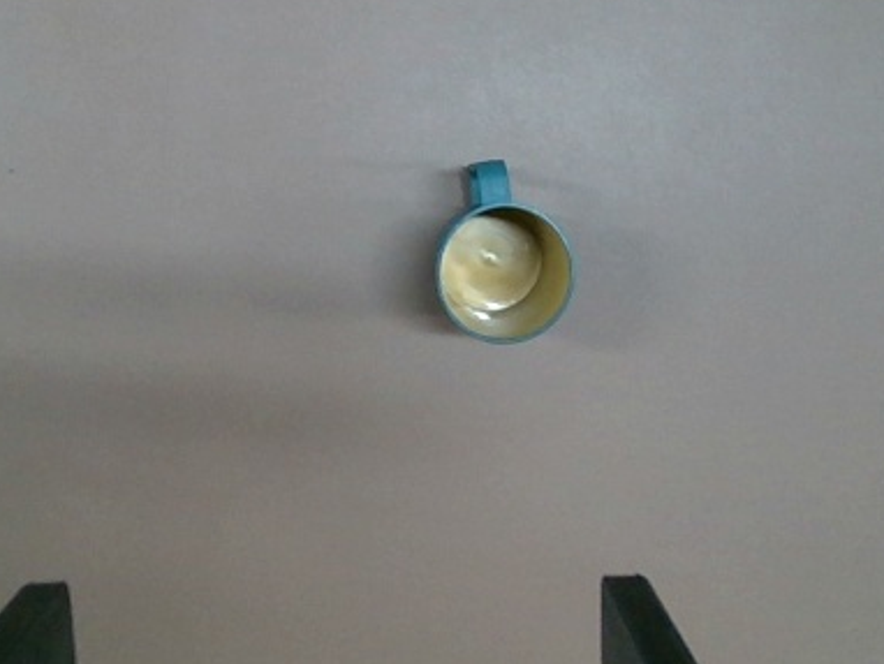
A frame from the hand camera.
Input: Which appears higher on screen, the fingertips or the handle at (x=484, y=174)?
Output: In the 2D image, the handle at (x=484, y=174) appears higher than the fingertips.
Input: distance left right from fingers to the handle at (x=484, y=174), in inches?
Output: My estimate is 2.7 inches to the right.
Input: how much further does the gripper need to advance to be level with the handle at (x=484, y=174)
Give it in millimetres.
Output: 427 millimetres forward.
